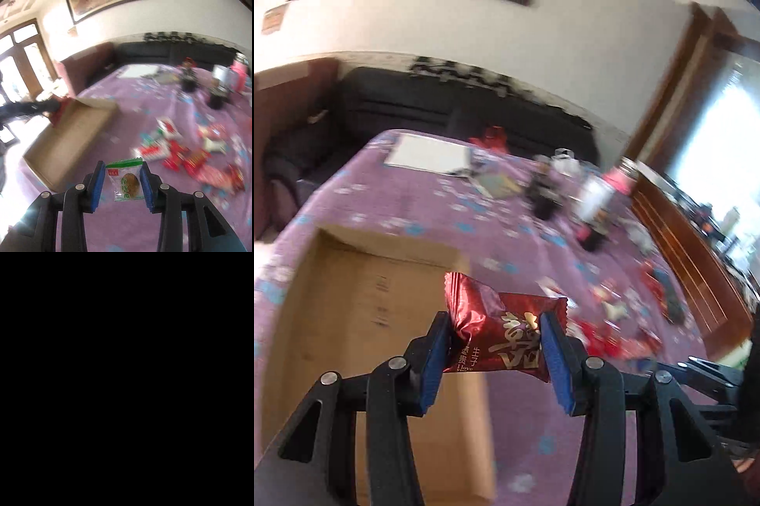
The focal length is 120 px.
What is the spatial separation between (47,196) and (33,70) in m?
3.330

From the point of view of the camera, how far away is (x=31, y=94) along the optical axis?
2.230 meters

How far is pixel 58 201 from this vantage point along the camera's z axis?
0.058 m

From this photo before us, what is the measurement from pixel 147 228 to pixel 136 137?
20.4 centimetres

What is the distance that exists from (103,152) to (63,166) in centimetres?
11.1

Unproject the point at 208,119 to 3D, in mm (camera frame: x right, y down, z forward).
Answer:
(236, -22, 282)

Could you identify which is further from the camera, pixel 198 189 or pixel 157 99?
pixel 157 99

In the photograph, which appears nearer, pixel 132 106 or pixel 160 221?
pixel 160 221

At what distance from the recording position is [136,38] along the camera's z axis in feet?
4.679

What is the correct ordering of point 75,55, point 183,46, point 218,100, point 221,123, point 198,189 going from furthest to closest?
point 75,55 → point 183,46 → point 218,100 → point 221,123 → point 198,189

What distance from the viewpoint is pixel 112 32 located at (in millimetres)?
1503

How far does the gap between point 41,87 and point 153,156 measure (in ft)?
10.889

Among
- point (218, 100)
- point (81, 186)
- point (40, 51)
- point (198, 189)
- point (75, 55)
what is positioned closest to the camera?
point (81, 186)

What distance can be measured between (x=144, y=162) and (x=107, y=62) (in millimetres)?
1837

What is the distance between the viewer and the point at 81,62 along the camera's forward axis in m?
1.265

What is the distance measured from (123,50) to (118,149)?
1645 millimetres

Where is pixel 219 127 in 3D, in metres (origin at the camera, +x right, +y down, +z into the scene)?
(0.242, 0.000, 0.241)

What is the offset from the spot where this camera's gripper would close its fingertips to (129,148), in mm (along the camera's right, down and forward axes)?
(14, 7, 143)

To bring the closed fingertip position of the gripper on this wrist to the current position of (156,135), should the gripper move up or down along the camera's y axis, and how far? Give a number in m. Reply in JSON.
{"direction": "up", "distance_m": 0.023}

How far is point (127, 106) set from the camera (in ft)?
1.276

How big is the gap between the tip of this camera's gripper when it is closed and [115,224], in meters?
0.126

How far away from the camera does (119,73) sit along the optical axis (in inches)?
25.32

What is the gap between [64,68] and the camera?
113.1cm

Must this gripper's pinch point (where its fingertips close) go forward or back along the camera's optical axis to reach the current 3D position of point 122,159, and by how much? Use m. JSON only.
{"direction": "forward", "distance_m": 0.125}

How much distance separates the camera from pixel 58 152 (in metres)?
0.294

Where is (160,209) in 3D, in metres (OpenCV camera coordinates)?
(0.024, 0.054, 0.062)

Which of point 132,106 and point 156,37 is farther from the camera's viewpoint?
point 156,37
